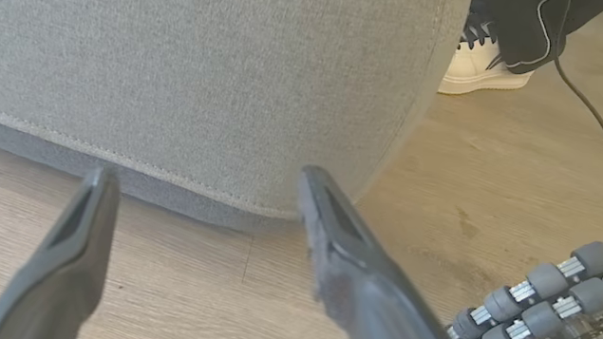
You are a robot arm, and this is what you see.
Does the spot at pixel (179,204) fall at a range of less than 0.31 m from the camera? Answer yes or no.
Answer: No.
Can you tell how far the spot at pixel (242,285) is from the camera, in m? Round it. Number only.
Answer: 0.45
